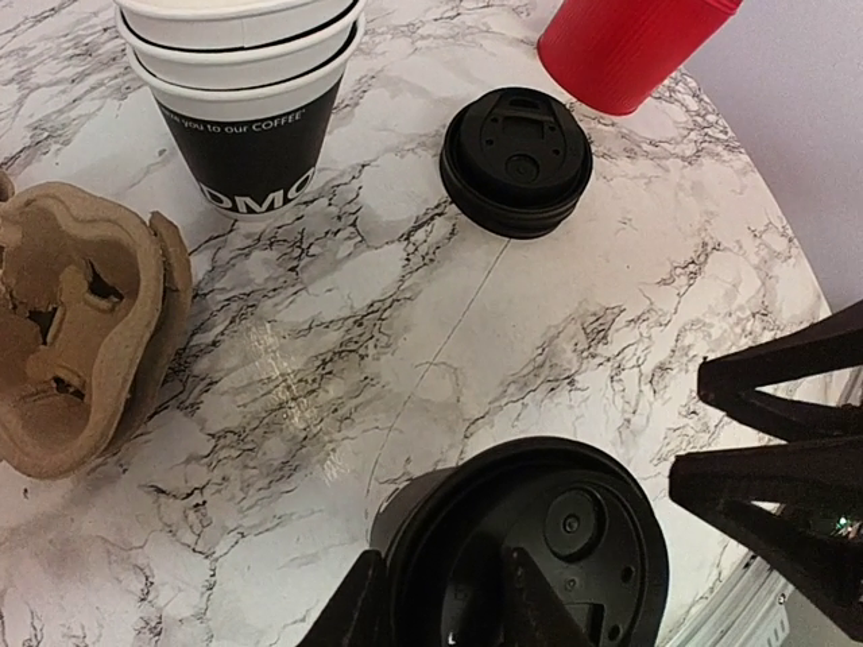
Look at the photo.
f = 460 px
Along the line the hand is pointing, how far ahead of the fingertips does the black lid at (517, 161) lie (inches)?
Something like 7.6 in.
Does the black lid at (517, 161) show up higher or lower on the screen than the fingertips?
In the image, the black lid at (517, 161) appears higher than the fingertips.
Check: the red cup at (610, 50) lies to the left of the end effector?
No
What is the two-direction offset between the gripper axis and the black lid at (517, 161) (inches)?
Go 1.6 in to the right and 2.9 in up.
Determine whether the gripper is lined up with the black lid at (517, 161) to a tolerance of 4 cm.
No
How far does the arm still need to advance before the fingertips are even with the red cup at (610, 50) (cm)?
Approx. 27.0 cm.
